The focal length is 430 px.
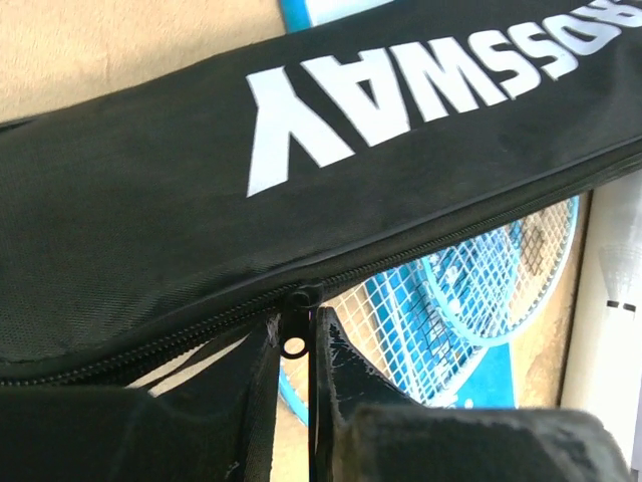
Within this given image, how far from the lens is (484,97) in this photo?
205 mm

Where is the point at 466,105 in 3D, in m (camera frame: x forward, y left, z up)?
(0.198, -0.067, 0.062)

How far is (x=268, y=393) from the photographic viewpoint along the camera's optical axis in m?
0.103

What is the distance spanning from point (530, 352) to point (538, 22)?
285mm

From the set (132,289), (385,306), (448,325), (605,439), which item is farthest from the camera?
(448,325)

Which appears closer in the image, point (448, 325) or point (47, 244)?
point (47, 244)

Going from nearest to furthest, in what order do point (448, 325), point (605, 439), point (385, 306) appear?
1. point (605, 439)
2. point (385, 306)
3. point (448, 325)

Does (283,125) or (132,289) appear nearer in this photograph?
(132,289)

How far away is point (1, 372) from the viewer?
109 millimetres

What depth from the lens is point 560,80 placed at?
227 mm

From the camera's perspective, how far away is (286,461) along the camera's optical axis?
0.740ft

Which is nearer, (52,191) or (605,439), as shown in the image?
(605,439)

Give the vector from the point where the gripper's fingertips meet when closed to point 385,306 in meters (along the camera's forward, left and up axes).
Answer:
(0.111, -0.044, -0.013)

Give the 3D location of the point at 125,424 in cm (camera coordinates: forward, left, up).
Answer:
(3.7, 1.7, -1.6)

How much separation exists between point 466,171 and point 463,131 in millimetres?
23

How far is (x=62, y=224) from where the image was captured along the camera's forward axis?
0.426ft

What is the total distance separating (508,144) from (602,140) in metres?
0.055

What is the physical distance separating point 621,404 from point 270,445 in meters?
0.424

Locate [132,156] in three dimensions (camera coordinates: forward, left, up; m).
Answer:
(0.147, 0.064, 0.029)

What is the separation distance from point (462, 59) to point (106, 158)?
17.2 cm

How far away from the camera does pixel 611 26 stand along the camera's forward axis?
0.278 m

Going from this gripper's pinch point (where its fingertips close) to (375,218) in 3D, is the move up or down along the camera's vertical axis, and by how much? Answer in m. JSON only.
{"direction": "up", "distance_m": 0.035}

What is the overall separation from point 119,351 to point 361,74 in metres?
0.146

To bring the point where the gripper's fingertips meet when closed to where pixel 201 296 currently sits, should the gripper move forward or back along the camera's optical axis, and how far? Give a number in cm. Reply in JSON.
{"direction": "back", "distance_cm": 2.0}

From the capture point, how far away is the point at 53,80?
6.17 inches

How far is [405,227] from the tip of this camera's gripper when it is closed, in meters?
0.049

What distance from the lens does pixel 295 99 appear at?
17.4cm
